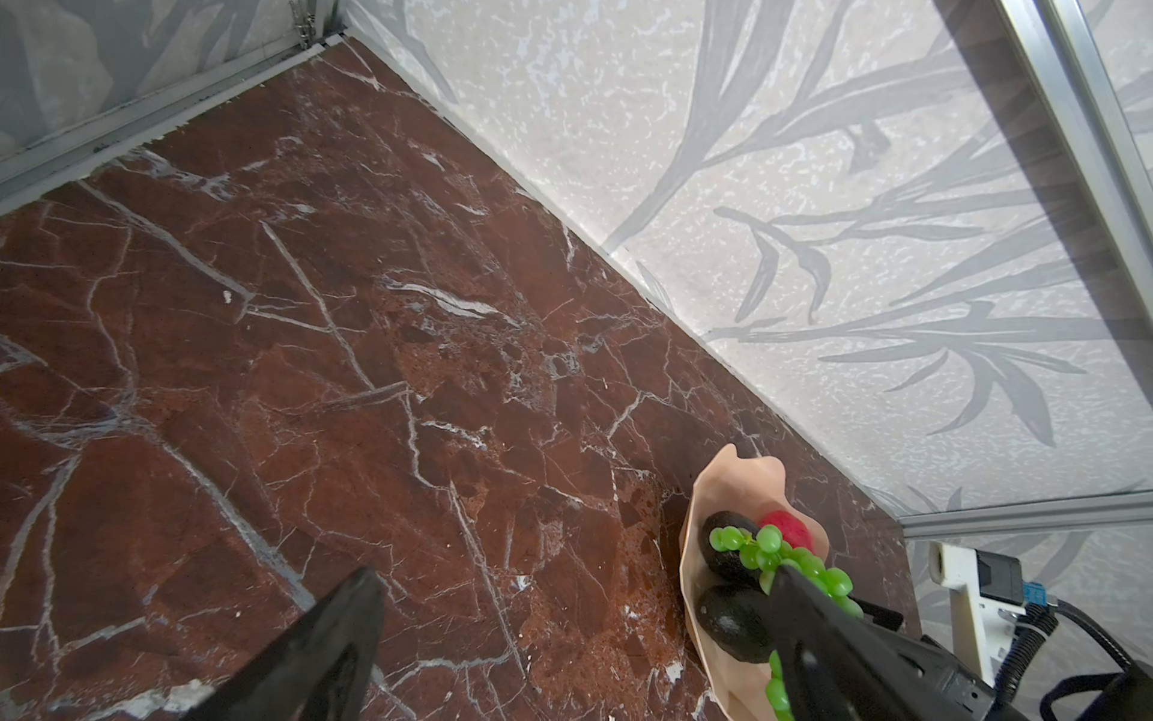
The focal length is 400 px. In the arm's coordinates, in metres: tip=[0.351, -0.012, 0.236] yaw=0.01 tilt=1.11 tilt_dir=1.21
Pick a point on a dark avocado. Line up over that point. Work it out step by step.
Dark avocado: at (730, 607)
Going straight down, the gripper lands at: (363, 598)
Error right in the picture ≈ 0.304 m
Error up in the picture ≈ -0.004 m
Picture right, in the arm's axes = (cos(yaw), sin(yaw)) = (cos(0.01), sin(0.01)) = (1.000, 0.010)
Picture up, in the arm's axes = (-sin(yaw), cos(yaw)) = (-0.010, 1.000)
Move = error right * picture right + error up * picture up = 0.304 * (1.000, 0.010) + (-0.004) * (-0.010, 1.000) = (0.304, -0.001) m
New position = tip + move = (0.351, -0.012) + (0.304, -0.001) = (0.655, -0.013) m
Length of the move = sqrt(0.304^2 + (-0.001)^2) = 0.304 m
Lined up to begin with (within 0.02 m)? 0.304 >= 0.02, so no
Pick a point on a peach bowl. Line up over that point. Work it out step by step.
Peach bowl: at (738, 484)
Going straight down, the gripper lands at: (363, 598)
Error right in the picture ≈ 0.360 m
Error up in the picture ≈ 0.108 m
Picture right, in the arm's axes = (cos(yaw), sin(yaw)) = (cos(0.01), sin(0.01)) = (1.000, 0.010)
Picture up, in the arm's axes = (-sin(yaw), cos(yaw)) = (-0.010, 1.000)
Move = error right * picture right + error up * picture up = 0.360 * (1.000, 0.010) + 0.108 * (-0.010, 1.000) = (0.359, 0.112) m
New position = tip + move = (0.351, -0.012) + (0.359, 0.112) = (0.710, 0.100) m
Length of the move = sqrt(0.359^2 + 0.112^2) = 0.376 m
Lined up to begin with (within 0.02 m)? 0.376 >= 0.02, so no
